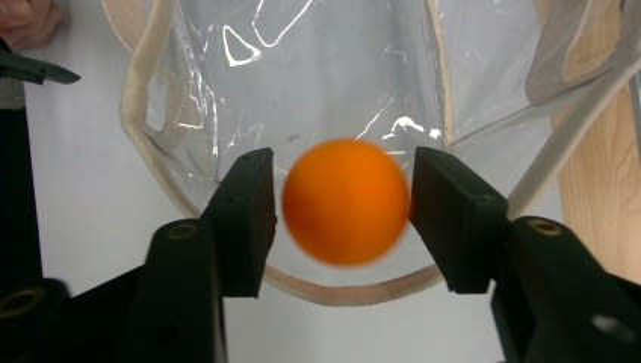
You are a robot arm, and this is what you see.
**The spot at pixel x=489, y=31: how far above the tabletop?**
It's 17 mm up.

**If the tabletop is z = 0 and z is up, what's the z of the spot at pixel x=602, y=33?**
It's 17 mm up.

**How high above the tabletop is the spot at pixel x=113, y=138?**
It's 0 mm up.

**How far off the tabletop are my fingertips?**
I'd estimate 201 mm.

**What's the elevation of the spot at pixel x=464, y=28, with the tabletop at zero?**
Its height is 17 mm.

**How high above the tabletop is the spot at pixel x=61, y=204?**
It's 0 mm up.

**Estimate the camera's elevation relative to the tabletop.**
The camera is at 313 mm.

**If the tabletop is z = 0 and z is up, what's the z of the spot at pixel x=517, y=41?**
Its height is 18 mm.

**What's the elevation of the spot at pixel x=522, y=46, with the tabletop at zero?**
It's 18 mm up.

